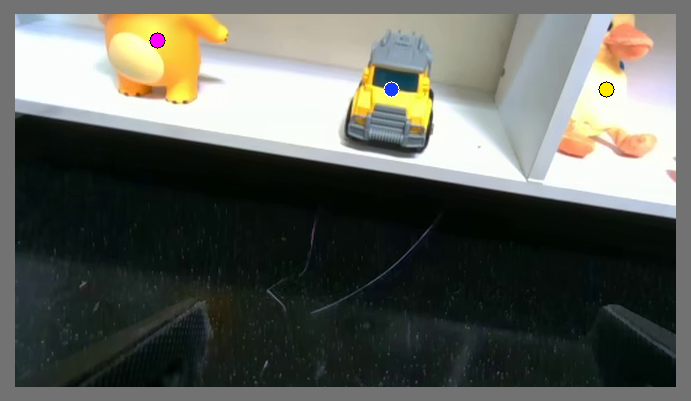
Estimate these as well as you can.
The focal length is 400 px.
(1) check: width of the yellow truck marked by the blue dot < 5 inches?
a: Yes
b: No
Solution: a
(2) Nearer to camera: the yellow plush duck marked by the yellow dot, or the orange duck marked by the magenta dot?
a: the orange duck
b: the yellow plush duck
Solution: a
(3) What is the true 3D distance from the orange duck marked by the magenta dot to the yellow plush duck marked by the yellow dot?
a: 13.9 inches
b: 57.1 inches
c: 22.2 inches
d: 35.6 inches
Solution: a
